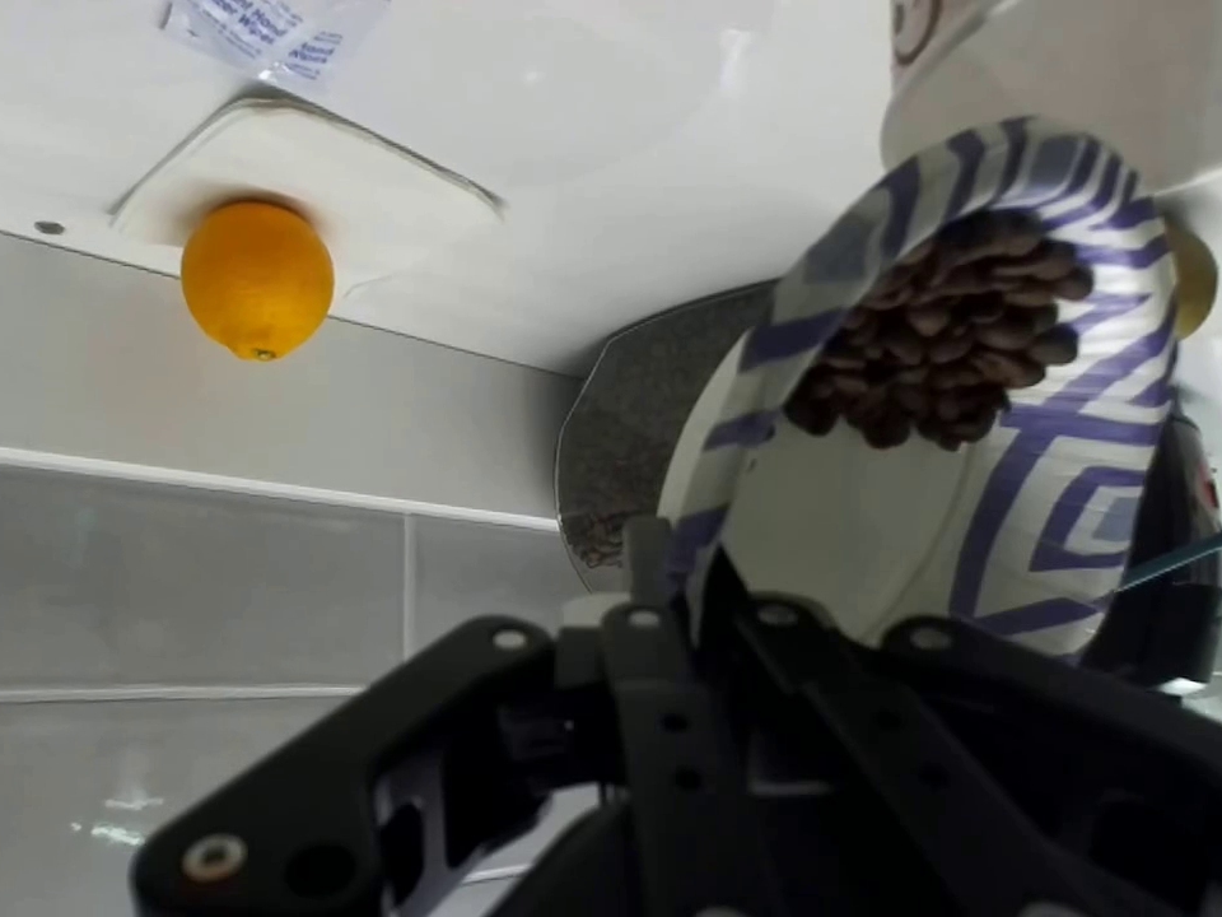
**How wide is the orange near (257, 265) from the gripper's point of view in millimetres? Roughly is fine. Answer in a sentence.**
It's about 62 mm across.

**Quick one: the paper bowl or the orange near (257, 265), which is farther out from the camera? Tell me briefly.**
The orange, by depth.

